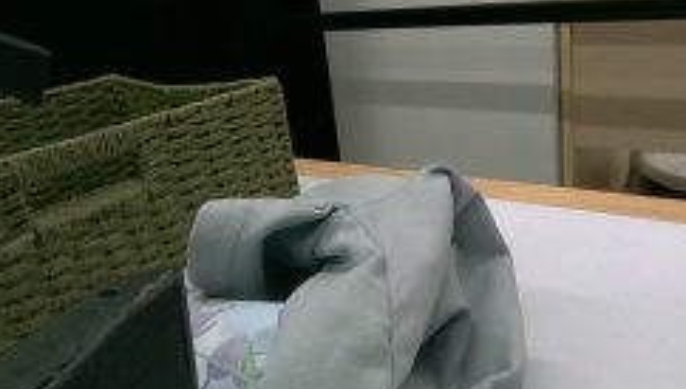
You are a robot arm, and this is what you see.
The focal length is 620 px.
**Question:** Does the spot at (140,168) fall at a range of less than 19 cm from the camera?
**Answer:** no

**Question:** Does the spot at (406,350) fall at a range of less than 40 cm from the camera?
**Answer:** yes

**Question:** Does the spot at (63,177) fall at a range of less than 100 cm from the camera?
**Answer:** yes

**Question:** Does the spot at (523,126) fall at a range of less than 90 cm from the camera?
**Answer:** no

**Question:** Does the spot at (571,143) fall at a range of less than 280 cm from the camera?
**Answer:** yes

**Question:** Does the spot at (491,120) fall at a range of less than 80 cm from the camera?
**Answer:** no

